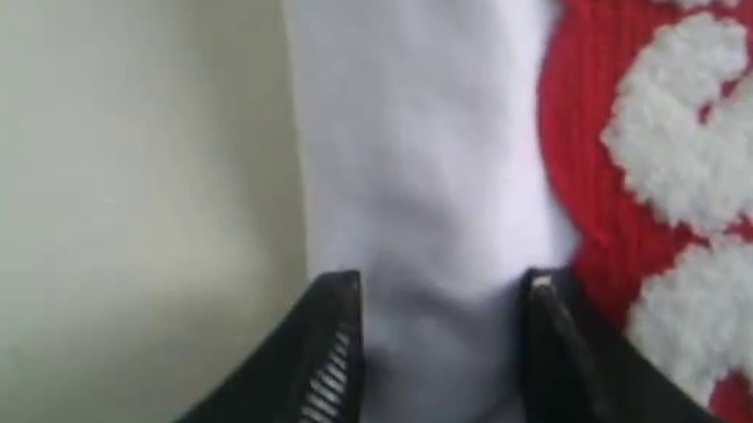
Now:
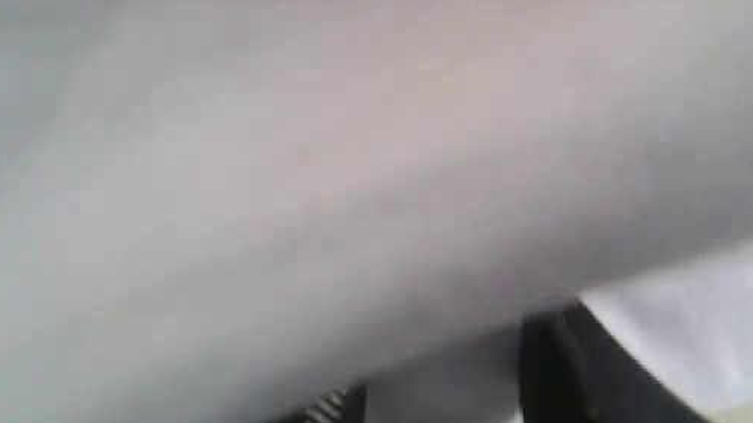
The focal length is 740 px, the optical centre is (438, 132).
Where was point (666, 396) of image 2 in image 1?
on the gripper
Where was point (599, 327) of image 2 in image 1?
on the gripper
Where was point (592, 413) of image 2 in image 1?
on the gripper
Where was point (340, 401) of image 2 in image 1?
on the gripper
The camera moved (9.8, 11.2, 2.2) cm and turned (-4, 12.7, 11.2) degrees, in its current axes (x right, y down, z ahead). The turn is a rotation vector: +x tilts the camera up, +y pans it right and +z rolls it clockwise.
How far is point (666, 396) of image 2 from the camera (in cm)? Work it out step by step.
Same point in image 1: it moves with the camera, so can't triangulate
Depth ≈ 8.2 cm
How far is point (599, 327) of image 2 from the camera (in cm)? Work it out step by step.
Same point in image 1: it moves with the camera, so can't triangulate
Depth ≈ 9.8 cm
